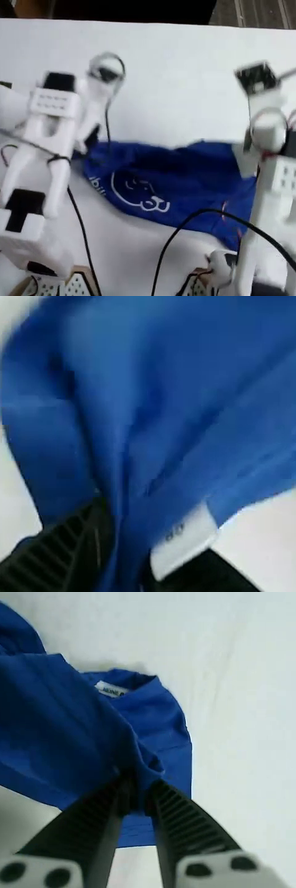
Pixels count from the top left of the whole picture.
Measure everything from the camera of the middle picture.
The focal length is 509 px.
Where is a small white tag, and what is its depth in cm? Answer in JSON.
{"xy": [183, 537], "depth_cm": 10.8}
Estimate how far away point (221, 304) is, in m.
0.152
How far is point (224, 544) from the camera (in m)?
0.216
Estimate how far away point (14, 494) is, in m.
0.200
